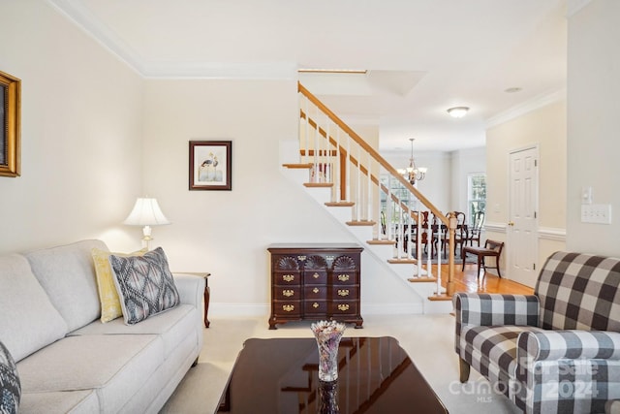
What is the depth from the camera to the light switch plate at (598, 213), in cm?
232.4
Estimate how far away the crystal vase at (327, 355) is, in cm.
157.1
